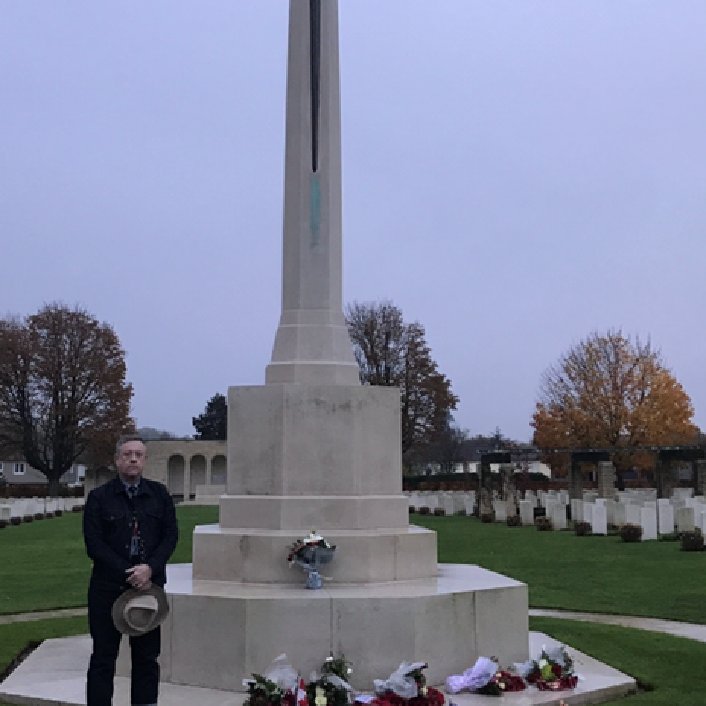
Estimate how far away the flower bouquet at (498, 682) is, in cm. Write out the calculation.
Endpoints: (477, 693), (525, 682)
Actual span ≈ 34.2 cm
Span in the image = √((525 - 477)² + (693 - 682)²) = 49 px
Focal length ≈ 910 px
Depth = focal length · actual span / span in the image = 910 · 34.2 / 49 = 635.1 cm
